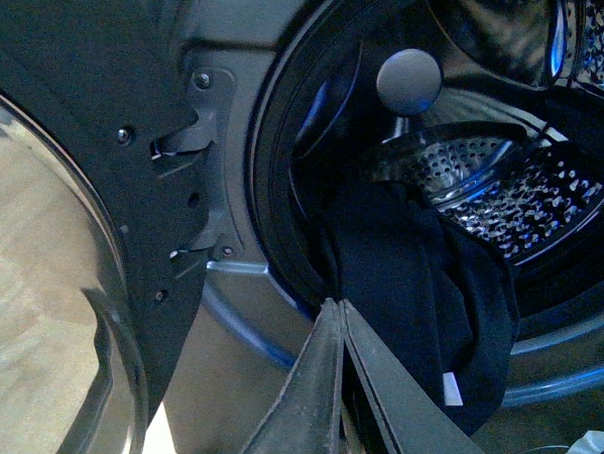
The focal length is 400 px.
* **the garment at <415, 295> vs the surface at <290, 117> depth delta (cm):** 8.5
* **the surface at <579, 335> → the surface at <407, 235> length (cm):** 19.5
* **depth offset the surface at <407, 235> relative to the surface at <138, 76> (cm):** 20.2
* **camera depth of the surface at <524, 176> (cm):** 70.7
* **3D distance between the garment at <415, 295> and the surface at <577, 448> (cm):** 33.7
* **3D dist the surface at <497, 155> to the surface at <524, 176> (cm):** 7.2
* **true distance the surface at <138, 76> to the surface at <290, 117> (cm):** 11.1
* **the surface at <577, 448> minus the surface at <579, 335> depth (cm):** 9.5
